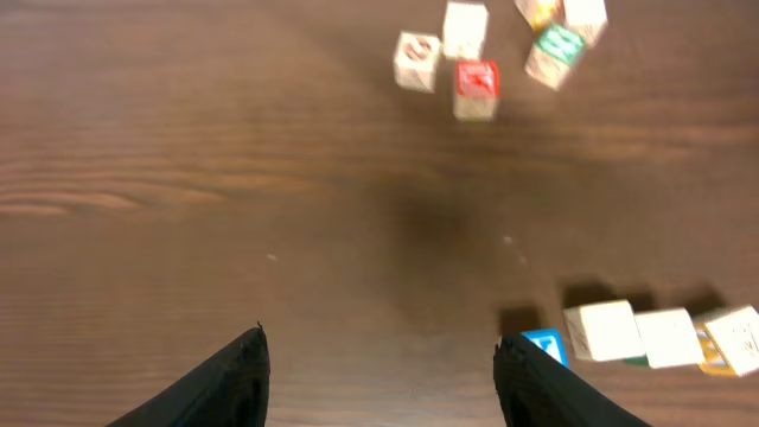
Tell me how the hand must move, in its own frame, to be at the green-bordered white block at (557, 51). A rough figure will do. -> 13cm to the right, 6cm up and 24cm forward
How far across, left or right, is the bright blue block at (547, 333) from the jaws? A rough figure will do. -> 10cm to the right
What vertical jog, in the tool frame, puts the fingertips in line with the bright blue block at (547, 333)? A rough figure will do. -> 9cm down
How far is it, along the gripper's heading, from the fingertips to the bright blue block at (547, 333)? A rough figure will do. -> 10cm
